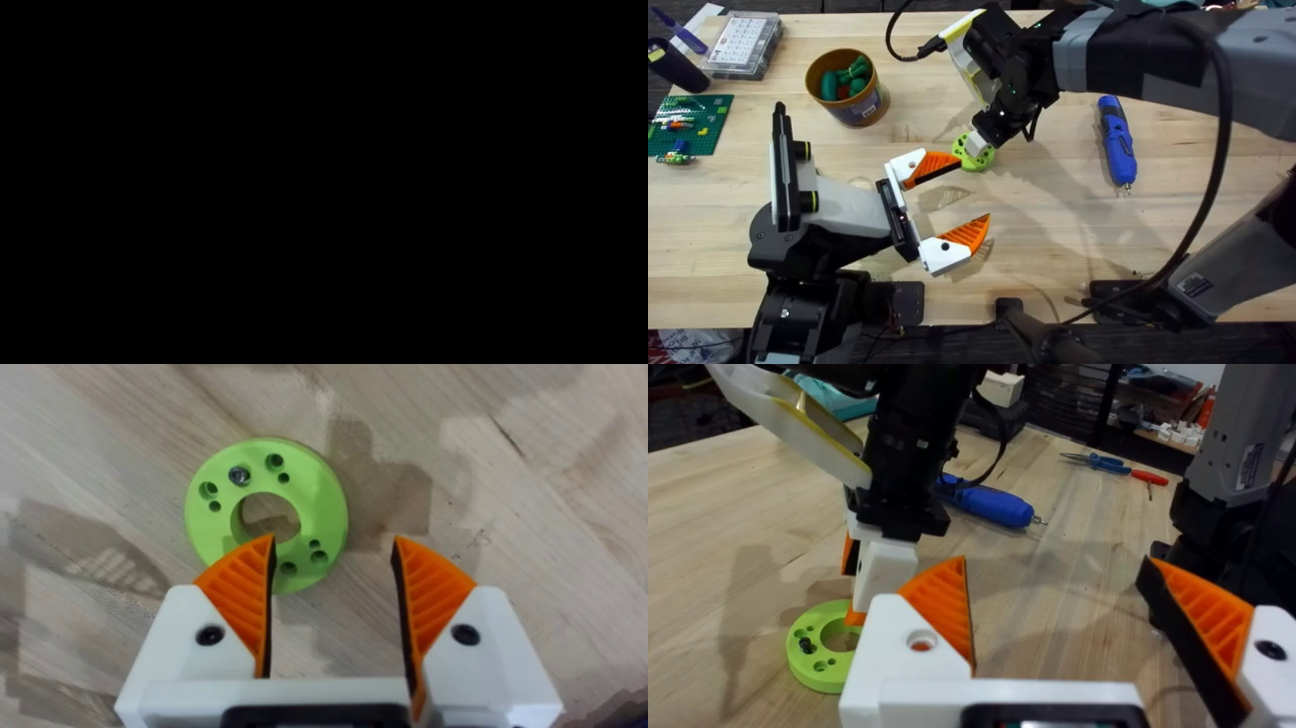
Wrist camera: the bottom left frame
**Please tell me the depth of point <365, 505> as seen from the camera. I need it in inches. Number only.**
8.5

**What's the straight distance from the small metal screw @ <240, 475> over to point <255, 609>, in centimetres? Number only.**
7.0

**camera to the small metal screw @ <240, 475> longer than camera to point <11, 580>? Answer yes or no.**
No

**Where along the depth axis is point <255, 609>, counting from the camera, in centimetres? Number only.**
16.3

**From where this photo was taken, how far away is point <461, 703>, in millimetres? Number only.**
111

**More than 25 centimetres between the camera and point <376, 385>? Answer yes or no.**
No

